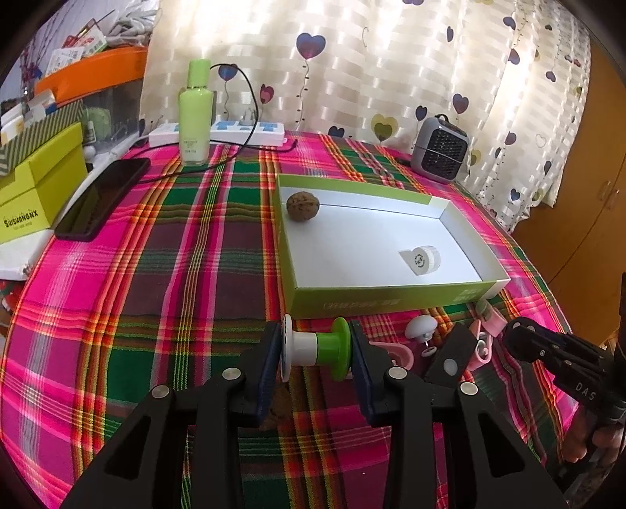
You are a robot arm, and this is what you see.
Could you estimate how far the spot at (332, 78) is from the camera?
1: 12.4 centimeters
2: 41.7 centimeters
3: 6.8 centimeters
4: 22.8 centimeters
2
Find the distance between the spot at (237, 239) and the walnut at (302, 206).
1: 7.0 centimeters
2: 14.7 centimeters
1
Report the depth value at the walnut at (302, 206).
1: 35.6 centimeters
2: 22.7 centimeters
2
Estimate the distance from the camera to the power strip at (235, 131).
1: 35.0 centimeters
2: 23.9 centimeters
1
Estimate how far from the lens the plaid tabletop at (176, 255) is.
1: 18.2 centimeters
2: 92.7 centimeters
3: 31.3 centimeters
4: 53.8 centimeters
1
